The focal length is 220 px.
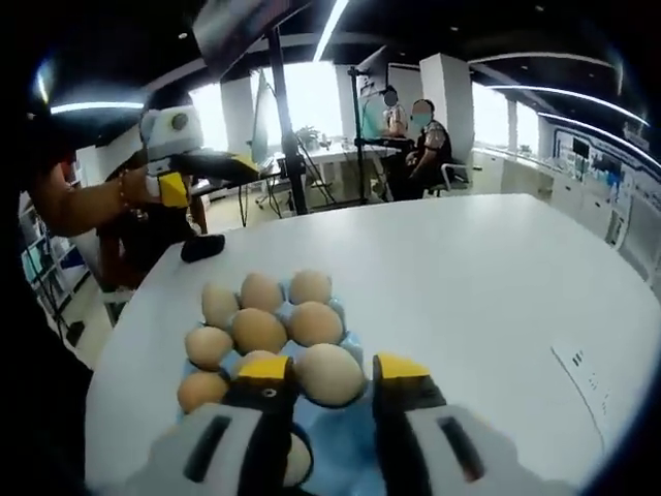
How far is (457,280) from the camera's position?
24.2 centimetres

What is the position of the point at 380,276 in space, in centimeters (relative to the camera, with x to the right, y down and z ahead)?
(5.9, 2.7, 26.6)

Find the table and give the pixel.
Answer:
[496, 258]

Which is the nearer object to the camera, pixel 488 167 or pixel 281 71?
pixel 281 71

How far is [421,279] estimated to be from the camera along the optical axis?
25.3 cm

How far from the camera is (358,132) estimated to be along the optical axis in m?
1.414

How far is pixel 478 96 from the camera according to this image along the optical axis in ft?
10.298

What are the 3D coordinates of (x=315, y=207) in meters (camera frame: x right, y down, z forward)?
(-0.213, -0.559, 2.518)

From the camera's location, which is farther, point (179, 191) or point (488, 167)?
point (488, 167)

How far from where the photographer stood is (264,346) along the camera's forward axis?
0.473 ft

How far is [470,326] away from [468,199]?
44.9 centimetres

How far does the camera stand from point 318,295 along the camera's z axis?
193 millimetres

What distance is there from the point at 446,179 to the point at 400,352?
5.915 ft

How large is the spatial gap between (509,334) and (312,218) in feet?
1.334

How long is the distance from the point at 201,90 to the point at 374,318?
488.8cm

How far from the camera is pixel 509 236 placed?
0.319 meters

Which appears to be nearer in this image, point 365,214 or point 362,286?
point 362,286

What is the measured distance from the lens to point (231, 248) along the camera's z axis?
0.378 m
